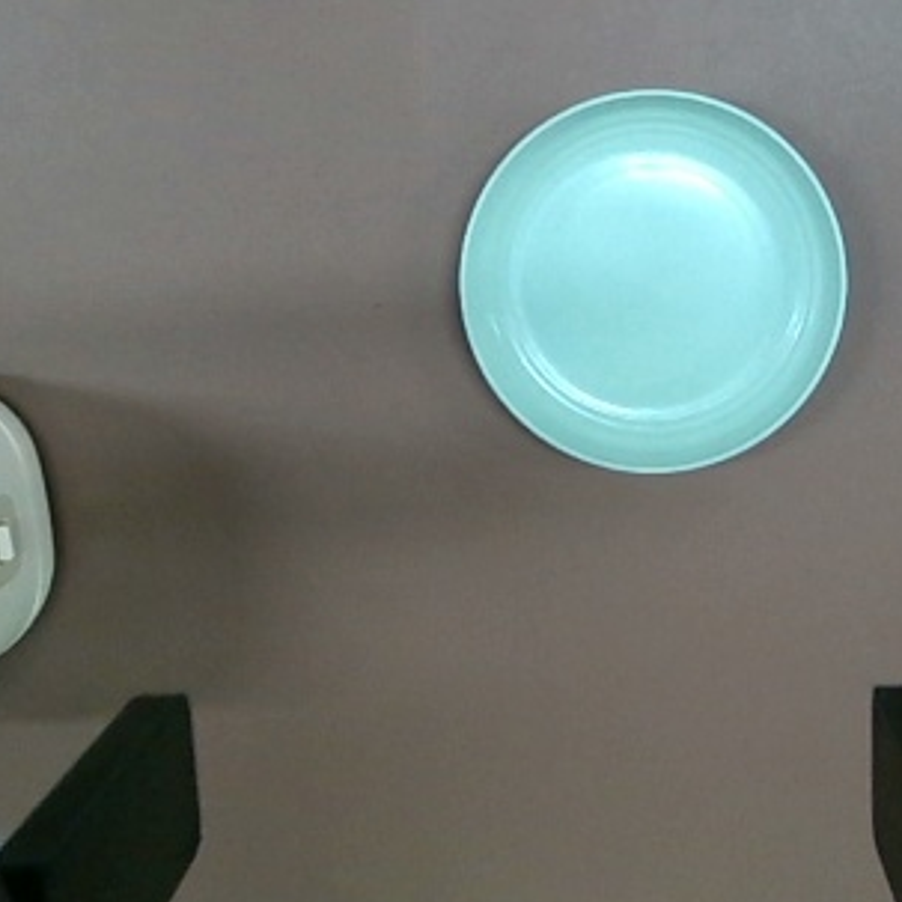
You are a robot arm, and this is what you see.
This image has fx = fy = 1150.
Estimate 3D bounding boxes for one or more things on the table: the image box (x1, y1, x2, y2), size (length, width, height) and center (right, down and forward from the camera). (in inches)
- turquoise plate: [461, 92, 845, 473]; [7.6, 7.5, 0.7]; [4.1, -3.4, 23.1] in

